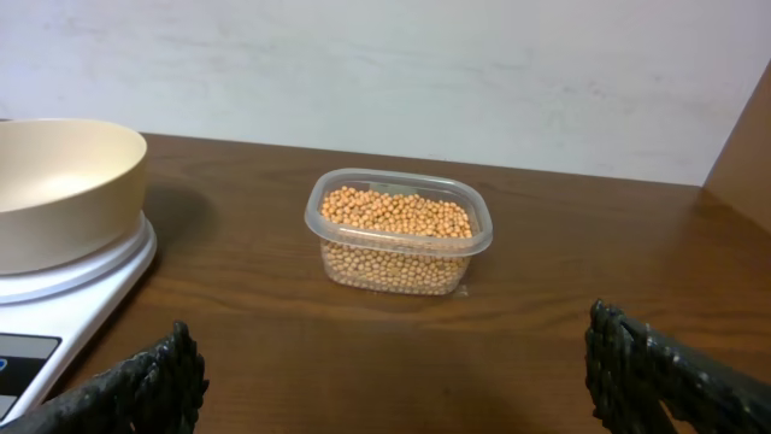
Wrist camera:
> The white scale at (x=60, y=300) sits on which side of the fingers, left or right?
Left
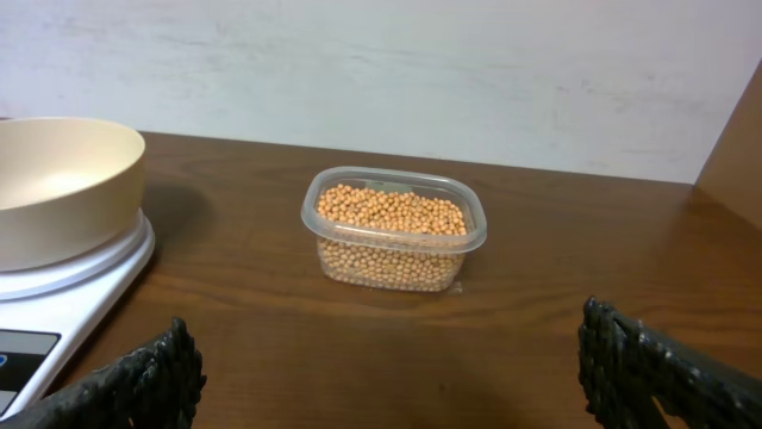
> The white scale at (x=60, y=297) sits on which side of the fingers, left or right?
Left
